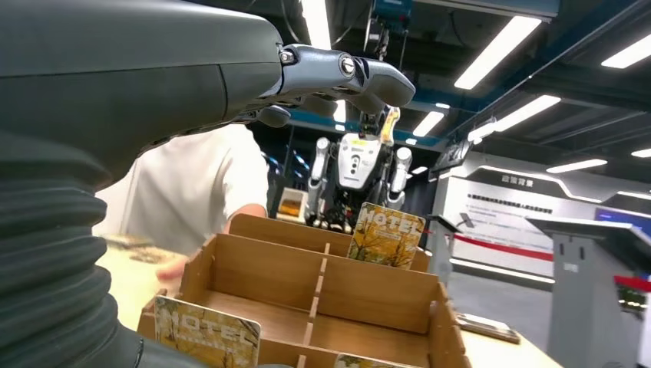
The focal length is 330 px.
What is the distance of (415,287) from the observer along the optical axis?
30.4 centimetres

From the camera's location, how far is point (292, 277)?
1.029ft

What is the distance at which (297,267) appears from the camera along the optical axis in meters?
0.31

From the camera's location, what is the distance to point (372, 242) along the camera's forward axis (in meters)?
0.30

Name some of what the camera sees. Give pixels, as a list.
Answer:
- open box (322, 284)

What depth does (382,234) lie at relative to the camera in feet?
0.99

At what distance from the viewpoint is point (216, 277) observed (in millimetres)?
322

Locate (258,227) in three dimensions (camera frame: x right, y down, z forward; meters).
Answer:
(-0.069, 0.042, 0.347)

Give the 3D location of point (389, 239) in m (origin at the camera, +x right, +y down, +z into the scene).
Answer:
(0.059, 0.048, 0.303)

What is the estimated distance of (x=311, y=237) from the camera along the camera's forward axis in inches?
13.58

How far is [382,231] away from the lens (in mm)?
301
